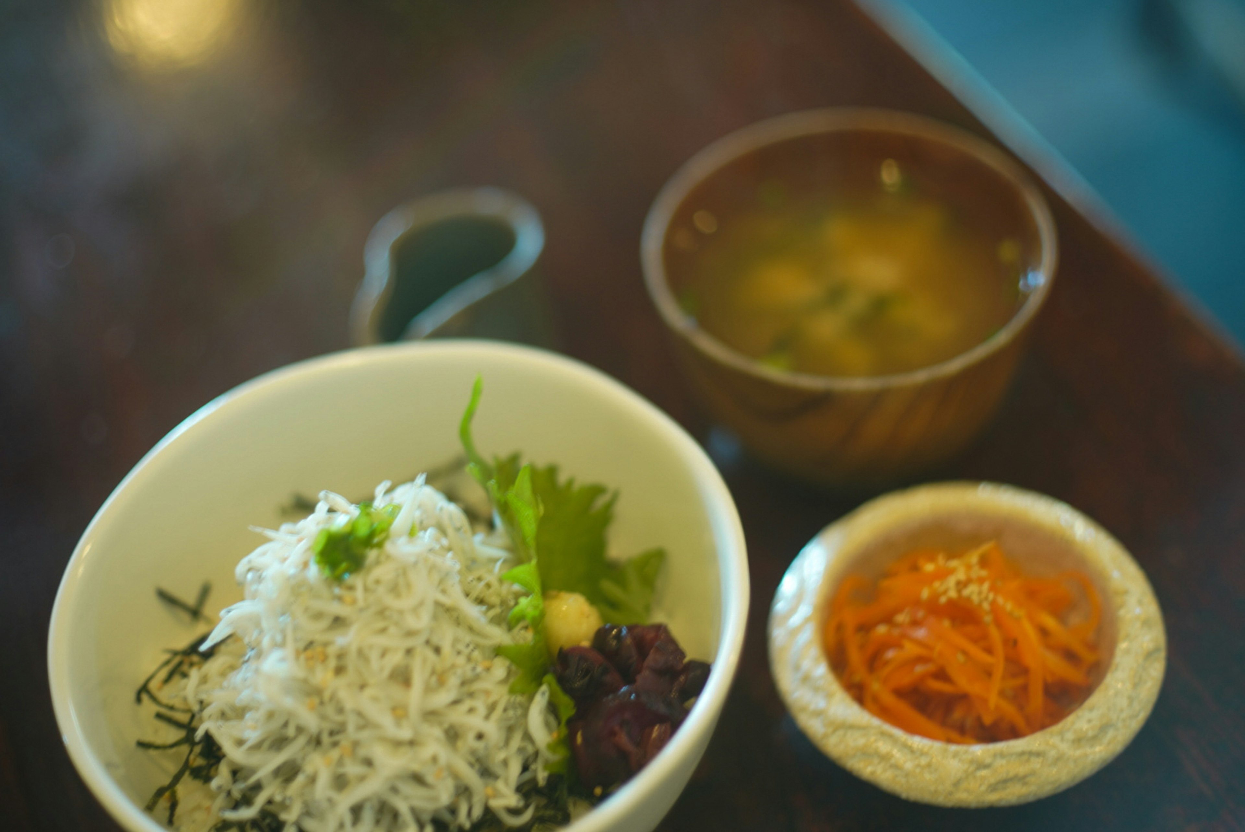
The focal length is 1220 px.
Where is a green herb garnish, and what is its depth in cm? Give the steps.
Location: (555, 559)
Endpoints: (477, 376), (567, 772)
Apparent size = sqrt((567 - 477)**2 + (772 - 376)**2) = 406 px
Real size ~ 9.3 cm
Depth = focal length * real size / apparent size = 1220 * 9.3 / 406 = 27.9 cm
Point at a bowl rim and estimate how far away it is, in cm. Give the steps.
Location: (834, 126)
Endpoints: (640, 238), (1055, 234)
Apparent size = sqrt((1055 - 640)**2 + (238 - 234)**2) = 415 px
Real size ~ 11.4 cm
Depth = focal length * real size / apparent size = 1220 * 11.4 / 415 = 33.5 cm
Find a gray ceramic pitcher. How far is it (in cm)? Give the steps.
Location: (455, 270)
Endpoints: (355, 295), (539, 253)
Apparent size = sqrt((539 - 355)**2 + (295 - 253)**2) = 189 px
Real size ~ 5.5 cm
Depth = focal length * real size / apparent size = 1220 * 5.5 / 189 = 35.5 cm
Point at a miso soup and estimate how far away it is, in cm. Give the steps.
Location: (846, 275)
Endpoints: (670, 268), (1032, 283)
Apparent size = sqrt((1032 - 670)**2 + (283 - 268)**2) = 362 px
Real size ~ 10.6 cm
Depth = focal length * real size / apparent size = 1220 * 10.6 / 362 = 35.7 cm
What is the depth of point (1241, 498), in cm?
30.4
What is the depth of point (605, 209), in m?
0.408
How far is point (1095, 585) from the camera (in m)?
0.275
